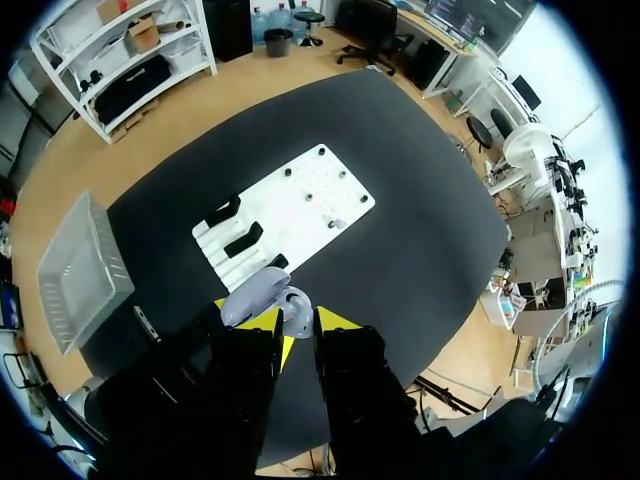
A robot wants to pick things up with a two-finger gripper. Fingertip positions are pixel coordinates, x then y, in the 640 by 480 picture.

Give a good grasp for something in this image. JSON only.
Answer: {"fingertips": [[219, 205], [232, 224]]}

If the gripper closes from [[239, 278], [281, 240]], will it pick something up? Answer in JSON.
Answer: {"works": false, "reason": "misses"}

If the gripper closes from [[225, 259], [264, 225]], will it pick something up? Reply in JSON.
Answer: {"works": true}

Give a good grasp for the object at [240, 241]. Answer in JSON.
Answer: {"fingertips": [[238, 232], [253, 253]]}

